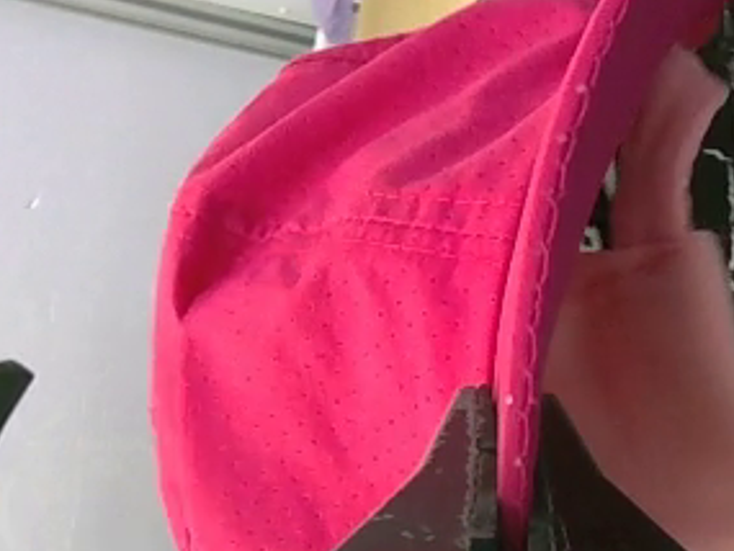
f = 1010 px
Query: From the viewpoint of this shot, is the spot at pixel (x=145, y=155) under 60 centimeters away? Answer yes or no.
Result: no
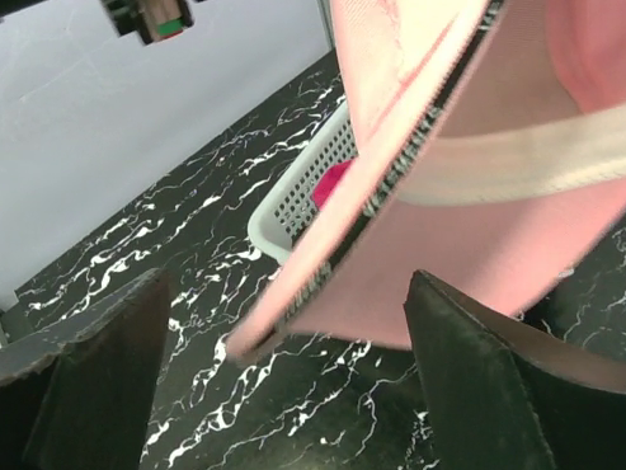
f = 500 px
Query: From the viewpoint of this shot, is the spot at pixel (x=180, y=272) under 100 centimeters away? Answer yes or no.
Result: yes
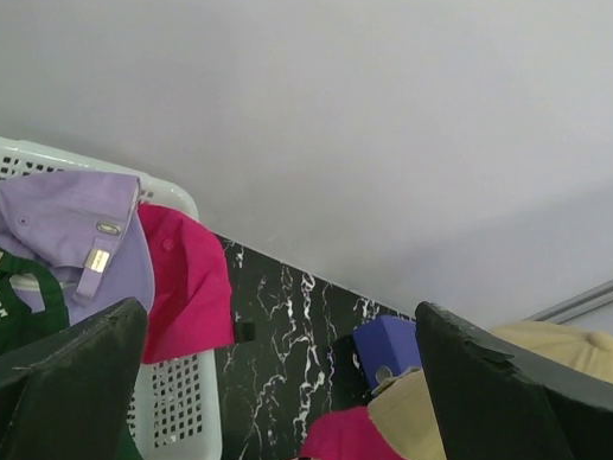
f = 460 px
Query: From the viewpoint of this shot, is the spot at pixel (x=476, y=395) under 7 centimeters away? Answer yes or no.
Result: no
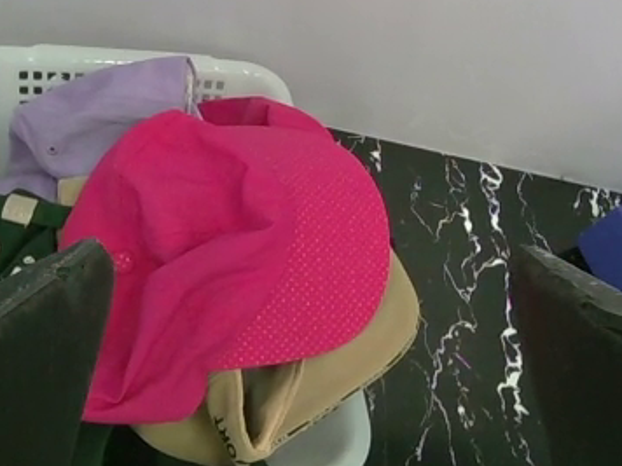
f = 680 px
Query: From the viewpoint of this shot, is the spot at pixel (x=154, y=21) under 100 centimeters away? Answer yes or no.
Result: yes
